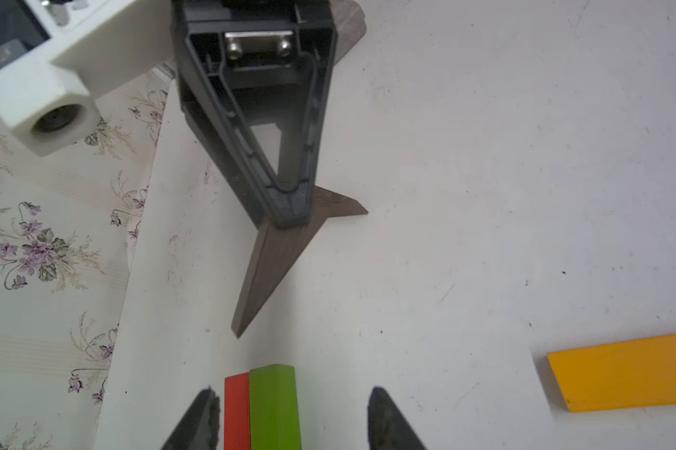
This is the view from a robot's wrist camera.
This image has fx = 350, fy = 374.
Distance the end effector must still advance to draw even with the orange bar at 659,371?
2.4 in
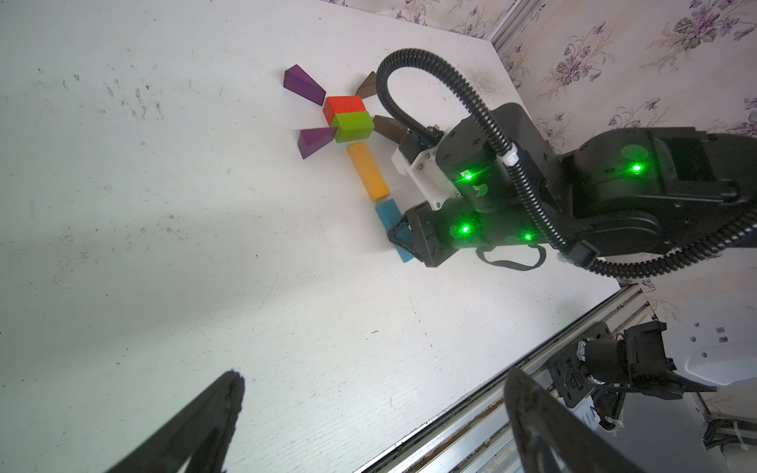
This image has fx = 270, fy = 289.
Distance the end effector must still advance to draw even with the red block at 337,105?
15.1 in
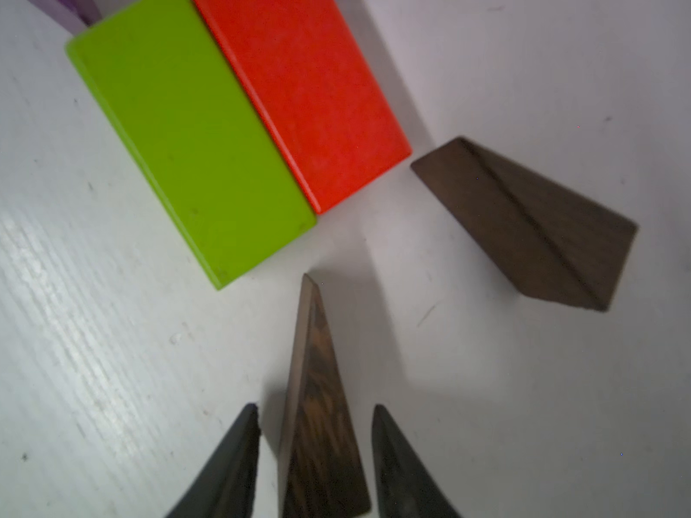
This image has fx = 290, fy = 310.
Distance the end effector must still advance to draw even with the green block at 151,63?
0.5 in
